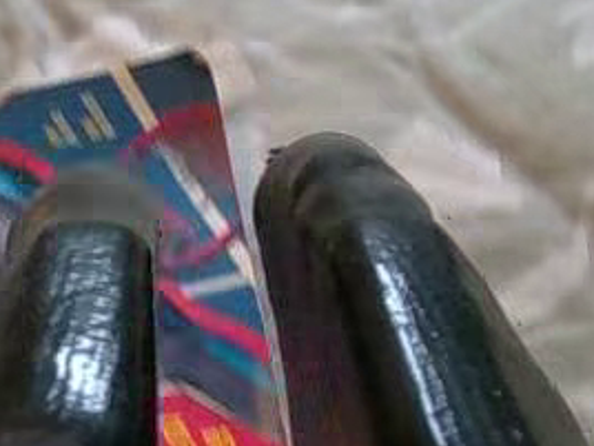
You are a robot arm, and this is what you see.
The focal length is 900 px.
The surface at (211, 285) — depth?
The surface at (211, 285) sits about 0.219 meters away.
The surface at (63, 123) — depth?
The surface at (63, 123) sits about 0.250 meters away.
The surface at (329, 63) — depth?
The surface at (329, 63) sits about 0.297 meters away.
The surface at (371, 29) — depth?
The surface at (371, 29) sits about 0.309 meters away.
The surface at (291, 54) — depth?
The surface at (291, 54) sits about 0.300 meters away.
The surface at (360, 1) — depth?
The surface at (360, 1) sits about 0.318 meters away.
